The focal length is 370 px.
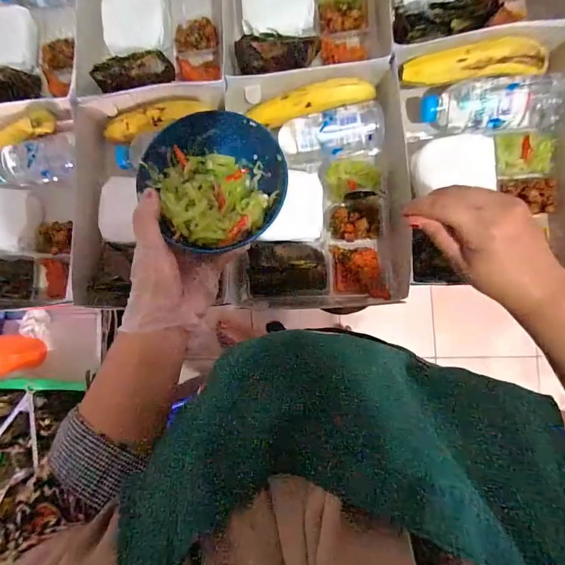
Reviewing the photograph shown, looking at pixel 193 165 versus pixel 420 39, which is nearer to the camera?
pixel 193 165

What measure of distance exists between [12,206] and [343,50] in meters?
0.504

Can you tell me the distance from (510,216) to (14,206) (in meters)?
0.588

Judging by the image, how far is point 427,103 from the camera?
469 millimetres

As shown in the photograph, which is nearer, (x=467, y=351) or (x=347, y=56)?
(x=347, y=56)

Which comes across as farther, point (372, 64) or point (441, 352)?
point (441, 352)

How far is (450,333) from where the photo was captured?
1220 millimetres

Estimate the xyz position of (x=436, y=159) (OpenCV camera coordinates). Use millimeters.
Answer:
(185, -152, 466)

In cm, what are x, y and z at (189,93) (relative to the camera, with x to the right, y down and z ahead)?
(-12.6, -25.5, 47.8)

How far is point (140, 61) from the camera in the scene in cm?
44.7

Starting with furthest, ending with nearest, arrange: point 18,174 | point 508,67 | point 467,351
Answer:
point 467,351
point 18,174
point 508,67

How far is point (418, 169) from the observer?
0.468 meters

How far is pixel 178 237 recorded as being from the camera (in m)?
0.340

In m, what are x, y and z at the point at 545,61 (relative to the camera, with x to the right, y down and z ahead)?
(0.305, -0.261, 0.455)

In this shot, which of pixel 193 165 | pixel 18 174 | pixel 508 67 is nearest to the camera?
pixel 193 165

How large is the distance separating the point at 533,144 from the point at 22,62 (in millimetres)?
698

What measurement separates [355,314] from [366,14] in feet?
3.061

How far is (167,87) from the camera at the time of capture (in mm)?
473

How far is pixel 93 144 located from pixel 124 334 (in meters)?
0.322

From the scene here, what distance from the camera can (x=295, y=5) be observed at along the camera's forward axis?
1.574 feet

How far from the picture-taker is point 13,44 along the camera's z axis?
1.628 feet

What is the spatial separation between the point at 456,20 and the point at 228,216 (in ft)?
1.168

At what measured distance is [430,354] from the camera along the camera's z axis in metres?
1.261
